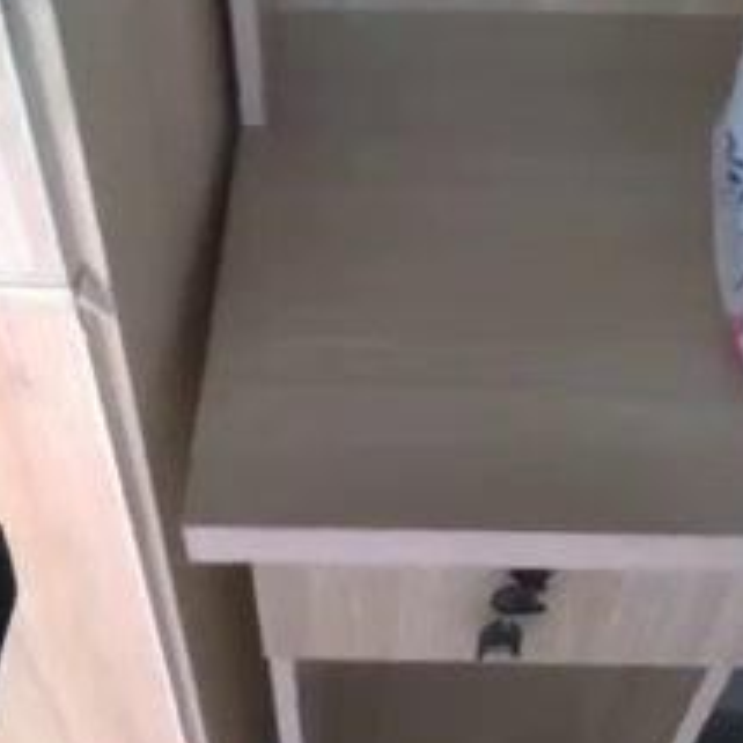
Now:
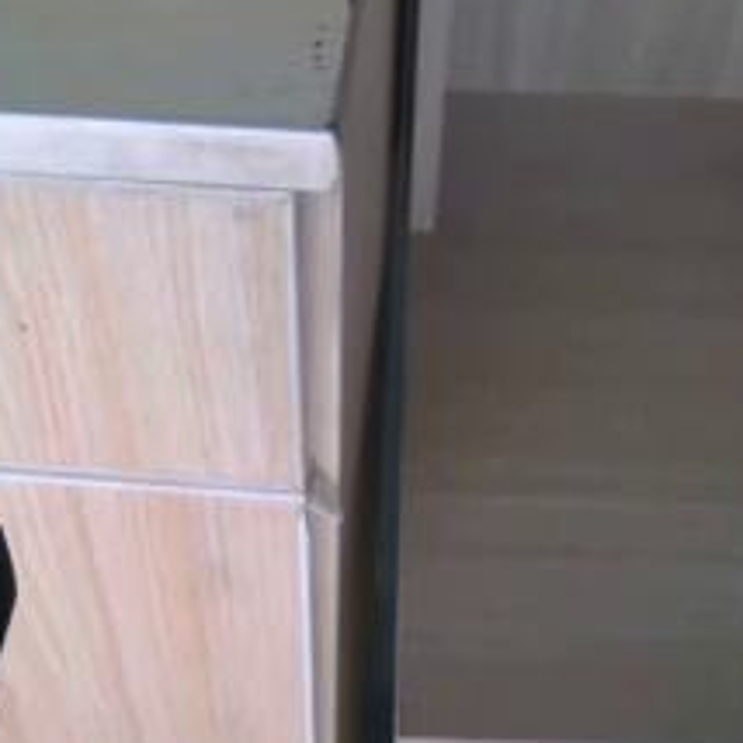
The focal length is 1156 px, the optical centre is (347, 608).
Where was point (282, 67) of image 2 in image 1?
out of view
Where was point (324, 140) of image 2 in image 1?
out of view
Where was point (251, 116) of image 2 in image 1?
out of view
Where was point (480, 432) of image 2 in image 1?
[290, 287]
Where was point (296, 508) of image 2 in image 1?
[66, 303]
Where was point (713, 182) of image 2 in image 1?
[530, 81]
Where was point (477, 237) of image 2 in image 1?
[307, 130]
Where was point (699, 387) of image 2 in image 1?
[493, 248]
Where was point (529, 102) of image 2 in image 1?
[369, 17]
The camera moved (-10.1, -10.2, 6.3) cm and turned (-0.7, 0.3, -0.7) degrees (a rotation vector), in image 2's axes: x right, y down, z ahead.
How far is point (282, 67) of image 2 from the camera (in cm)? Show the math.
In image 1: out of view, so can't triangulate
Depth by eye: about 31.1 cm
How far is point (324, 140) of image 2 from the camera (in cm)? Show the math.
In image 1: out of view, so can't triangulate
Depth by eye: about 29.5 cm
